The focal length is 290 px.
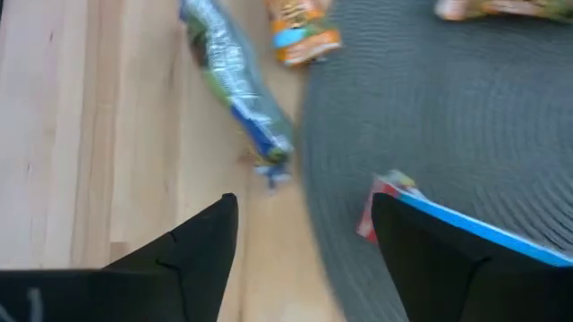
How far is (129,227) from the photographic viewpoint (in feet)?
0.580

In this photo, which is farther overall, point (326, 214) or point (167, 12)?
point (167, 12)

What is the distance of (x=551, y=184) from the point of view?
6.09 inches

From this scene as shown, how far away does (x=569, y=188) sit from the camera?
0.504ft

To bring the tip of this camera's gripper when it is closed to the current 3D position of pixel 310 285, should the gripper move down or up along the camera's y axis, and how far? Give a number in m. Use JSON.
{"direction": "down", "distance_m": 0.051}

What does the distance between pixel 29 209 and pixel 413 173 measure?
0.782 feet

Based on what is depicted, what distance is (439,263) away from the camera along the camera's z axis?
6.8 centimetres

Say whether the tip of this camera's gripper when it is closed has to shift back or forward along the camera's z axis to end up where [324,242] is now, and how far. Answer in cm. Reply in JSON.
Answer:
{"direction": "forward", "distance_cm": 5.4}

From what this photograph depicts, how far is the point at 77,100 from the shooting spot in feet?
0.631

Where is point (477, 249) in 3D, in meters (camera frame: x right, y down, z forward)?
(0.042, 0.020, 0.063)

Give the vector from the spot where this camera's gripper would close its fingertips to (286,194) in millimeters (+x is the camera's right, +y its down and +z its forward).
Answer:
(-9, 2, 60)

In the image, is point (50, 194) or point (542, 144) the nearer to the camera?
point (542, 144)

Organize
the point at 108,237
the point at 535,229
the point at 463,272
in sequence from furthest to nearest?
the point at 108,237
the point at 535,229
the point at 463,272

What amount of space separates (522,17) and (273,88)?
0.151 metres

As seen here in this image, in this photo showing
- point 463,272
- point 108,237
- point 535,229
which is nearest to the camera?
point 463,272

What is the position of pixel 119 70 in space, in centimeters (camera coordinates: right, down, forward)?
(-11.0, -5.9, 19.2)

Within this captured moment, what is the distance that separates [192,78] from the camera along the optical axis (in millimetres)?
186

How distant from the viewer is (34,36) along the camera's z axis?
20.3cm

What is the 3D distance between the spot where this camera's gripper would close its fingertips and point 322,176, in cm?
6.1

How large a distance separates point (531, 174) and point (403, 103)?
7.8 cm

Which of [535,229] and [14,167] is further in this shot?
[14,167]

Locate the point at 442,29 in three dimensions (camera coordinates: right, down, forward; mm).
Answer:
(94, -77, 172)

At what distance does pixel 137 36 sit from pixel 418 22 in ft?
0.593

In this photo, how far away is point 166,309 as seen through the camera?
0.054m

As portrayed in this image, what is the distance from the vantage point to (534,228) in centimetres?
15.3

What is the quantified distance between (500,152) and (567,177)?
0.115 feet

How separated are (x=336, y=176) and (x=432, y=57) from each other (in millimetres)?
91
